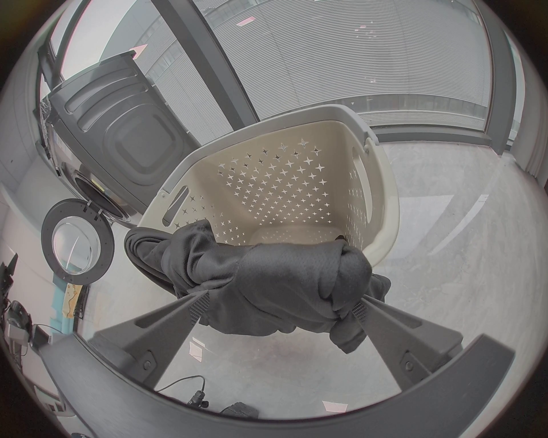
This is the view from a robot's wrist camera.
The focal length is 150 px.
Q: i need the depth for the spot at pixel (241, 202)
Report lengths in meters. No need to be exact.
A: Looks like 0.45 m.
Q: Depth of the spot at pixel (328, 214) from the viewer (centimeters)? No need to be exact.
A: It's about 41 cm away.
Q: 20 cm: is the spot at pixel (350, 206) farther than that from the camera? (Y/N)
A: Y
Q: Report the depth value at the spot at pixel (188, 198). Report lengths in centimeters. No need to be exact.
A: Its depth is about 34 cm.
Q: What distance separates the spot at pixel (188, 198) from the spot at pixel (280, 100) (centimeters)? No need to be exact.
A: They're about 65 cm apart.
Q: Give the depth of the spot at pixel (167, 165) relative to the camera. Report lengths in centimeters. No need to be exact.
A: The spot at pixel (167, 165) sits about 45 cm away.
